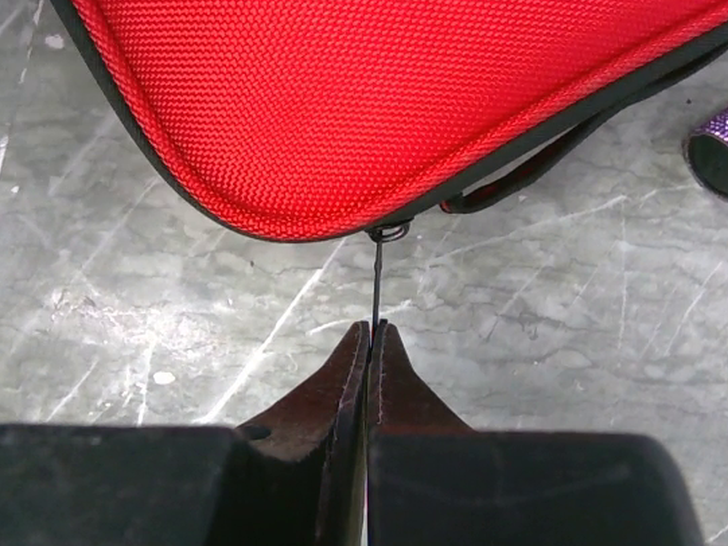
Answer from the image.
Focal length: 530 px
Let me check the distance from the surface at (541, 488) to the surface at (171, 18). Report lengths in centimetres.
Looks like 12.5 cm.
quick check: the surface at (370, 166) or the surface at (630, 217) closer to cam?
That's the surface at (370, 166).
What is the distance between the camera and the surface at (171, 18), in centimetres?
Approximately 12.0 cm.
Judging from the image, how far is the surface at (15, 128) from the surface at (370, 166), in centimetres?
About 17.2 cm apart.
